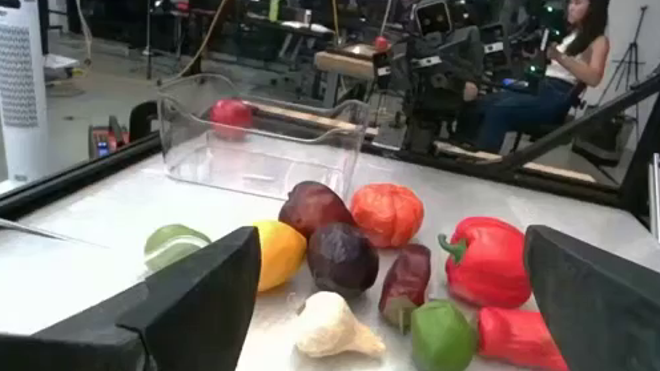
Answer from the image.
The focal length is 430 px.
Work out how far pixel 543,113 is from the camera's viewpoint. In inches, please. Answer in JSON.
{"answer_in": 86.6}
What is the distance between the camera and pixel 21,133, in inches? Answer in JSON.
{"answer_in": 84.3}
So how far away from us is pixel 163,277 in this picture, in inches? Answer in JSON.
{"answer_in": 3.1}
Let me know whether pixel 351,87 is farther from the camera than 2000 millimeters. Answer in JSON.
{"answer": true}
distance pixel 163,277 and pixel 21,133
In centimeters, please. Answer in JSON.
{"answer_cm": 253.9}
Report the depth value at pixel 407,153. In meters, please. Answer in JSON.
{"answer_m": 0.765}
